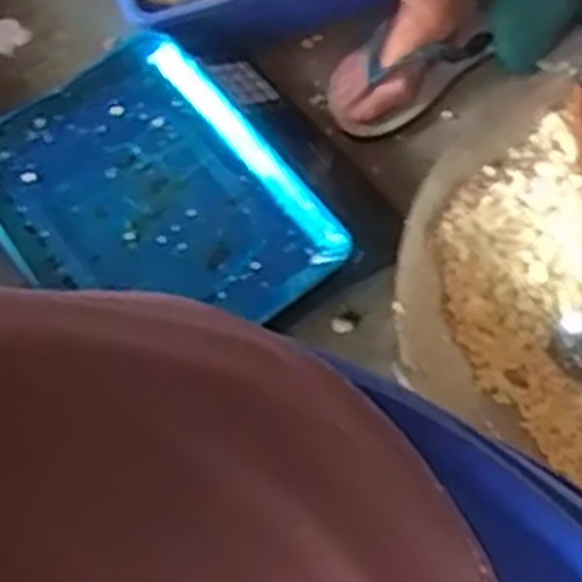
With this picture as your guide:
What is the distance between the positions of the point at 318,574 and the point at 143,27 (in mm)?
971

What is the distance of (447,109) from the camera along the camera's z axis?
3.613 ft

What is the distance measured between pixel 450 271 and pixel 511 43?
324mm

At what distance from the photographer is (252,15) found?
108.3 centimetres

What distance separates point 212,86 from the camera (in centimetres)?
101.9

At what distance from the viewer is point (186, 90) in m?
1.010

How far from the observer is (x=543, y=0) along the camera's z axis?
3.508 ft

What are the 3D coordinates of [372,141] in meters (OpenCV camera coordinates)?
(0.087, -0.159, 1.118)

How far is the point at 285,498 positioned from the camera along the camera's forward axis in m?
0.151

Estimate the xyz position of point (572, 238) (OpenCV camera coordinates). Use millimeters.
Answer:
(248, -46, 931)

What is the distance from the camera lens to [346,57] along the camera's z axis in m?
1.151

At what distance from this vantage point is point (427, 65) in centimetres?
110.0

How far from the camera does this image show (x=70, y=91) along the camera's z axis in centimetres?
103.3

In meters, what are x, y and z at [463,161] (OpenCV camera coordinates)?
(0.158, -0.119, 0.966)
